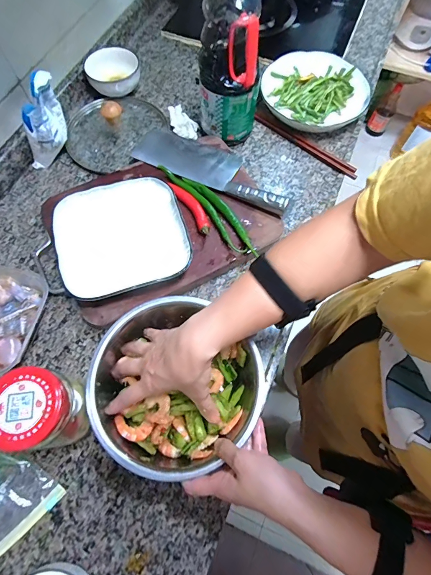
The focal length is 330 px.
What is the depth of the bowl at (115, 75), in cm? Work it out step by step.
Opposite edges: (84, 72), (140, 72)
Physical size ≈ 12.0 cm
Size in the image = 140 - 84 = 56 px
Depth = focal length * physical size / size in the image = 330 * 12.0 / 56 = 70.7 cm
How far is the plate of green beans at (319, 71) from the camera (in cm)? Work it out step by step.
Opposite edges: (260, 92), (370, 92)
Physical size ≈ 23.6 cm
Size in the image = 370 - 260 = 110 px
Depth = focal length * physical size / size in the image = 330 * 23.6 / 110 = 70.8 cm
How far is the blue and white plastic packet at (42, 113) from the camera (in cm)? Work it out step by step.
Opposite edges: (31, 73), (53, 161)
Physical size ≈ 16.5 cm
Size in the image = sqrt((53 - 31)^2 + (161 - 73)^2) = 91 px
Depth = focal length * physical size / size in the image = 330 * 16.5 / 91 = 59.8 cm
